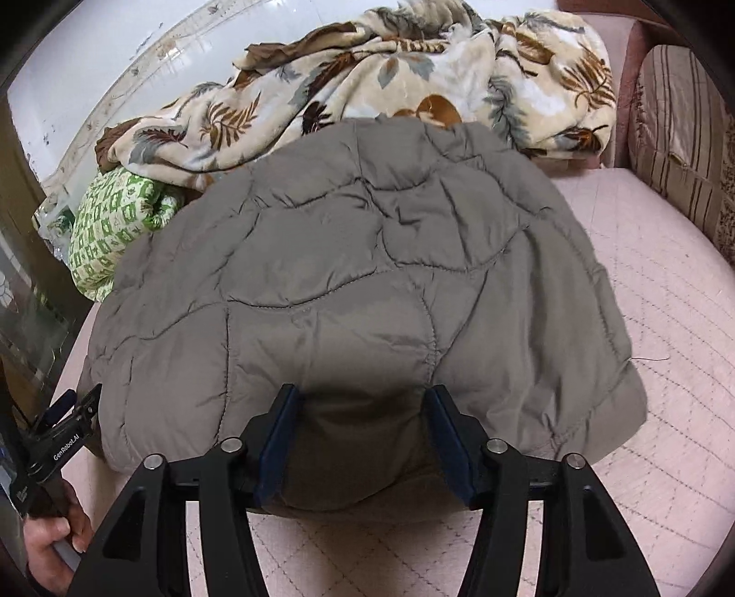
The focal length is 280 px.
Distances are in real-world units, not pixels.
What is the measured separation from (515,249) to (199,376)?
0.558ft

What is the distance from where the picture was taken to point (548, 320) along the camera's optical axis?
10.6cm

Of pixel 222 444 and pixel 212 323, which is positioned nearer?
pixel 222 444

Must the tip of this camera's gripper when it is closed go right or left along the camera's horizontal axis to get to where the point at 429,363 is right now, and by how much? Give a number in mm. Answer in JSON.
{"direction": "right", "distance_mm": 26}

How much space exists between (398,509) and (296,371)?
75mm

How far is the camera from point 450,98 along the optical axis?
277 millimetres

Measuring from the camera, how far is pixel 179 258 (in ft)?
0.616

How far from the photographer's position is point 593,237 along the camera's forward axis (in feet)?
0.722

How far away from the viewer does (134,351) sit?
0.144 metres

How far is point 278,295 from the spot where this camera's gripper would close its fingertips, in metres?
0.063

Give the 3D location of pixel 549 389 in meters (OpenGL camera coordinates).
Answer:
(0.076, -0.030, -0.095)

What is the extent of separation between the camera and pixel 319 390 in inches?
4.28

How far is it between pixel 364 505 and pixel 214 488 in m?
0.071

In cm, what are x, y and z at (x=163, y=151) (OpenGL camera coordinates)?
(-33.2, 27.5, -32.0)

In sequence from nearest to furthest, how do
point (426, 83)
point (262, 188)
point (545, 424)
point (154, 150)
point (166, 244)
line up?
point (545, 424), point (262, 188), point (166, 244), point (426, 83), point (154, 150)

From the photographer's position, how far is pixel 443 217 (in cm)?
15.4

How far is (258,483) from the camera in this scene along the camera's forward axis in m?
0.062

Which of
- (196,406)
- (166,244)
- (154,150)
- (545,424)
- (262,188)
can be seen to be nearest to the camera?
(545,424)

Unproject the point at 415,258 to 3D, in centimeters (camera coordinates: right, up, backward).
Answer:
(2.6, 2.9, -13.8)

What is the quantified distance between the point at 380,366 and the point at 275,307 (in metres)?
0.055

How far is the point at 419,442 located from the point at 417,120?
251 millimetres

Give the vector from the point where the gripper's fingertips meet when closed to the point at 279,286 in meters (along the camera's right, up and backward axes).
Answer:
(-0.042, 0.051, -0.004)

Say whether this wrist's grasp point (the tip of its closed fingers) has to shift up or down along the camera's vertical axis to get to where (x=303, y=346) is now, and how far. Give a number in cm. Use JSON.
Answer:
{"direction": "up", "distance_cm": 2.4}

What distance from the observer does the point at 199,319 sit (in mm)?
132

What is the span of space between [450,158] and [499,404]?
19.0cm

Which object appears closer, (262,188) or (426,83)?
(262,188)
